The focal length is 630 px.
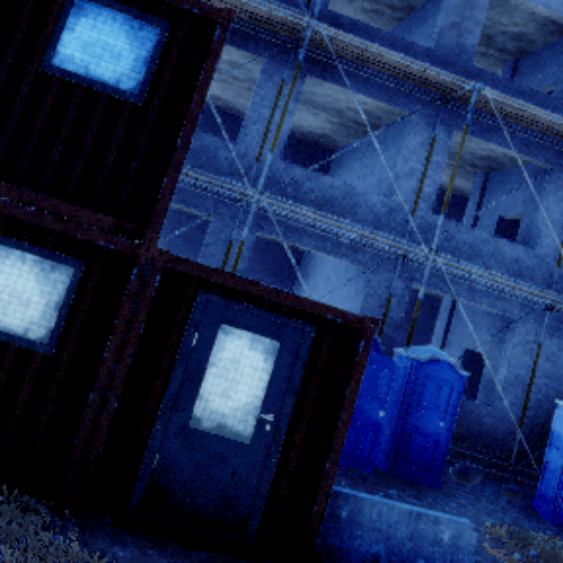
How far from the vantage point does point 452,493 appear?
12896 mm

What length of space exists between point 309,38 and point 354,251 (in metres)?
5.14

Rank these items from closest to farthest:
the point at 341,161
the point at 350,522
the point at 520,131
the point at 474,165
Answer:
the point at 350,522 → the point at 520,131 → the point at 474,165 → the point at 341,161

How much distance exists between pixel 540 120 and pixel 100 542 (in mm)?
13456

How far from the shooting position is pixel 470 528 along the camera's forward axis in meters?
7.83

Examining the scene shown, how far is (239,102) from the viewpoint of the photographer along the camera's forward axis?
67.2ft

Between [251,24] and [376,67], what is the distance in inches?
125

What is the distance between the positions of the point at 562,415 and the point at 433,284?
3.80 metres

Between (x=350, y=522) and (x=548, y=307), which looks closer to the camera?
(x=350, y=522)

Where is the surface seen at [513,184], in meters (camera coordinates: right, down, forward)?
(6.79, -3.02, 18.73)

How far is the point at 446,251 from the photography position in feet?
51.6

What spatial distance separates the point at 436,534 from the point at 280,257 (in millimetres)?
15856

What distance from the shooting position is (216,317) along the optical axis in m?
6.46

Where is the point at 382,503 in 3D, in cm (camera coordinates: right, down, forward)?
(106, 231, 743)

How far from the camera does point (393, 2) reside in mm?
18712

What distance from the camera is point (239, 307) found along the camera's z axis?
6501 millimetres

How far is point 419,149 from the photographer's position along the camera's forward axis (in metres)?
15.4

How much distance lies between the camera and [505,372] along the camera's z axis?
641 inches

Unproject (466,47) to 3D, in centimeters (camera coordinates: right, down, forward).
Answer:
(471, -606, 1555)

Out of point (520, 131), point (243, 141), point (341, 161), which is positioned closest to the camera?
point (243, 141)

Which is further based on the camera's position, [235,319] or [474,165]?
[474,165]

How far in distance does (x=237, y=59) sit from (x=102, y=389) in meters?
12.4

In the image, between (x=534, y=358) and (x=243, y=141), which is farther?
(x=534, y=358)
